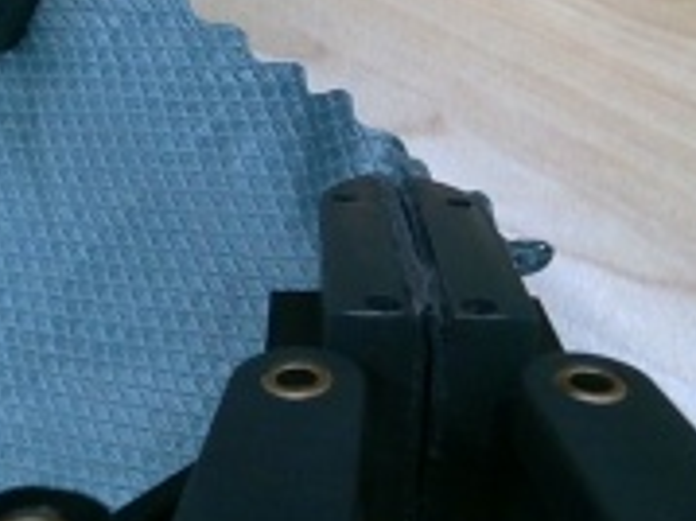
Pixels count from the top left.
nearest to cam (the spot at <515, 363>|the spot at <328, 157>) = the spot at <515, 363>
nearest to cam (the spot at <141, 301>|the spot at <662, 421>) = the spot at <662, 421>
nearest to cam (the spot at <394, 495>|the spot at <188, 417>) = the spot at <394, 495>
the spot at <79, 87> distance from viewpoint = 12.6 centimetres
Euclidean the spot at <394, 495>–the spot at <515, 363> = 1.7 centimetres
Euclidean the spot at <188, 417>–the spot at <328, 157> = 4.3 centimetres
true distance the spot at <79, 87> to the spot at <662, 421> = 9.6 centimetres
